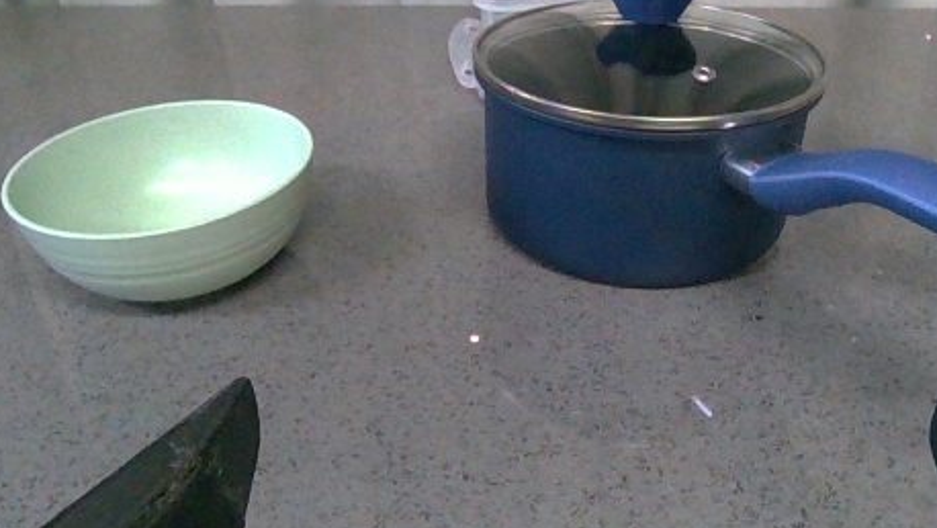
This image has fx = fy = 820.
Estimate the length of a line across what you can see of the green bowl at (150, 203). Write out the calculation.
Actual size ≈ 11.7 cm
Edge pixels: (20, 231), (307, 174)
Size in pixels = √((307 − 20)² + (231 − 174)²) = 293 px
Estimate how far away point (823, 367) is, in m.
0.339
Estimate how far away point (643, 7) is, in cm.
38.1
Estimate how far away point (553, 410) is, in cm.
31.8
